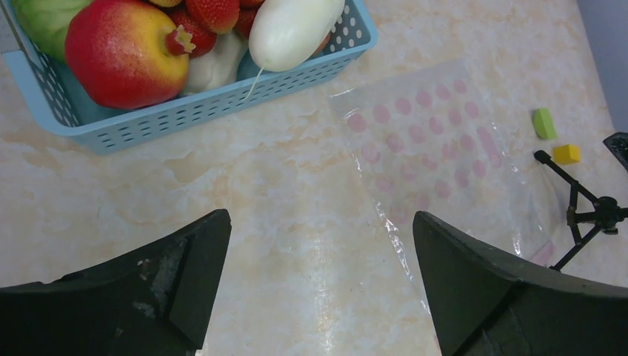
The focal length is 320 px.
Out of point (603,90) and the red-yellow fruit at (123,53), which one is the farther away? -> point (603,90)
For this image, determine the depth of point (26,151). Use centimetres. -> approximately 26.5 centimetres
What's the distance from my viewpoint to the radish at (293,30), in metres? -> approximately 0.242 metres
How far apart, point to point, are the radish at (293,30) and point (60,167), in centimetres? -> approximately 22.9 centimetres
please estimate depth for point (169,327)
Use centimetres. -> approximately 9.2 centimetres
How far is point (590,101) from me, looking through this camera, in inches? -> approximately 24.2 inches
